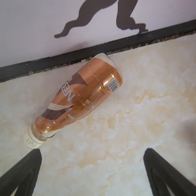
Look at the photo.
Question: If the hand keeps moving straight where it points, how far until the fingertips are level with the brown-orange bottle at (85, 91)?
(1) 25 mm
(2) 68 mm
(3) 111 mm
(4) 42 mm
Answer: 2

